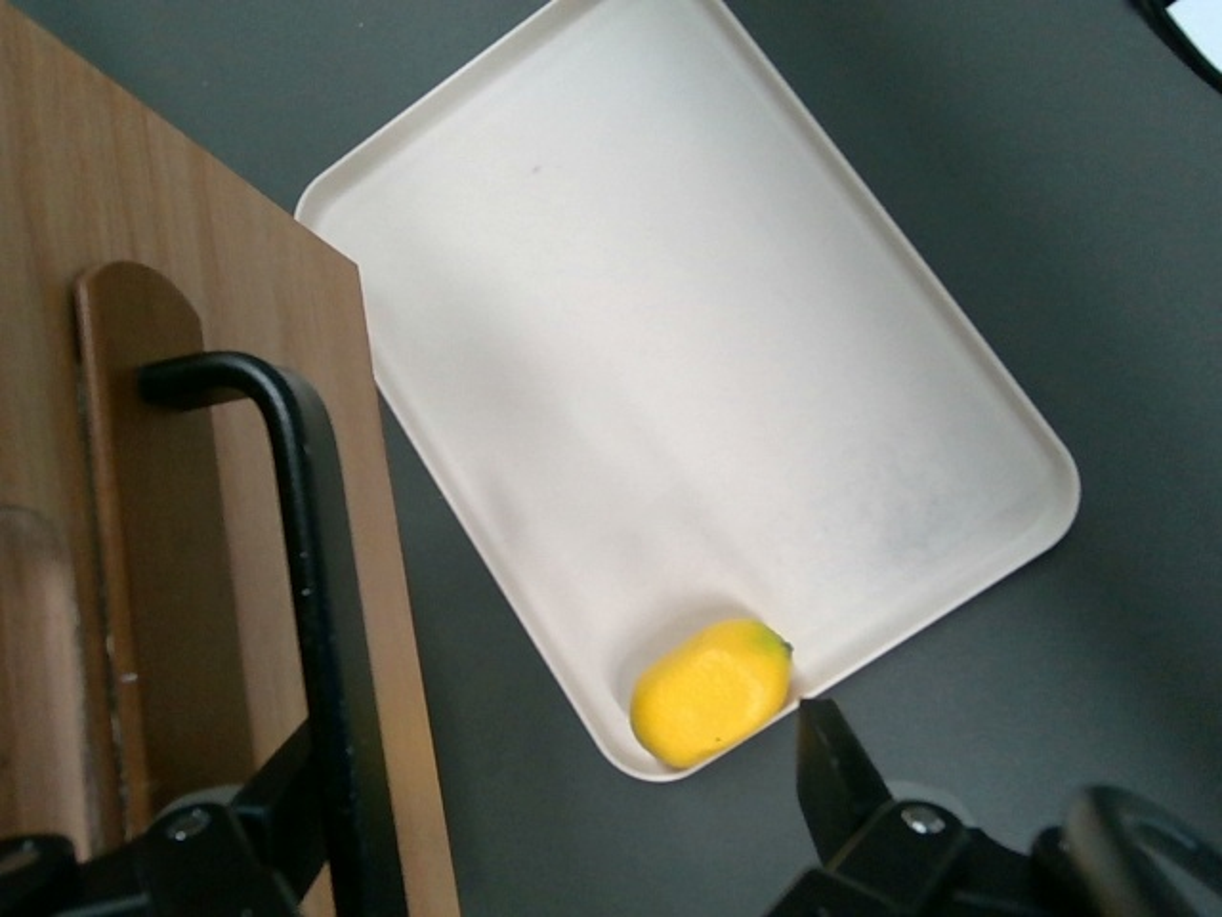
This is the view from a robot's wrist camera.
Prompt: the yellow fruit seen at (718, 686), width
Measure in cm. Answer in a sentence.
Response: To grasp the yellow fruit seen at (718, 686), the gripper must open about 4.7 cm.

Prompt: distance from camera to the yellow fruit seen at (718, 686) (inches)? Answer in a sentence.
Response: Relative to the camera, the yellow fruit seen at (718, 686) sits at a depth of 13.0 in.

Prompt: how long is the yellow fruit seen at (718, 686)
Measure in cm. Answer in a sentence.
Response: The actual length of the yellow fruit seen at (718, 686) is close to 8.1 cm.

